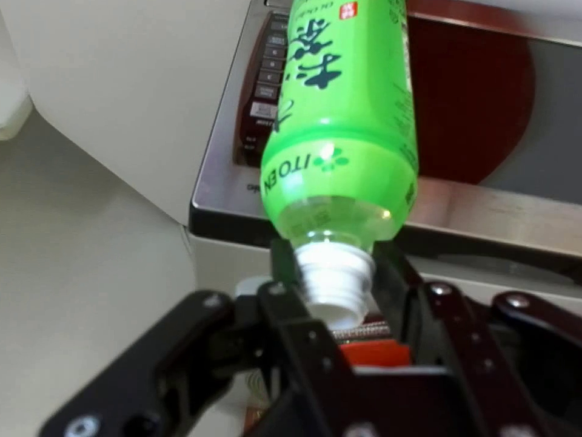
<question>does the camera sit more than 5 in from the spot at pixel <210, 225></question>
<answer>yes</answer>
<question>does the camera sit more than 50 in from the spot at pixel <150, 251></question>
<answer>no</answer>
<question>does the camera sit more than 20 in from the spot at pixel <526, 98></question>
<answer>no</answer>
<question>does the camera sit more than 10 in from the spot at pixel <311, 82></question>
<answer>no</answer>
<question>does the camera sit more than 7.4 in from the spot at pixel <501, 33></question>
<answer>yes</answer>
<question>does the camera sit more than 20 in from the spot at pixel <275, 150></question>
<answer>no</answer>
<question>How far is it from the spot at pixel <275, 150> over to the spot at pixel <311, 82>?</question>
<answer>1.3 in</answer>
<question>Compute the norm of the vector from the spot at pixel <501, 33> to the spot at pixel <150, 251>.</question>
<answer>25.3 in</answer>
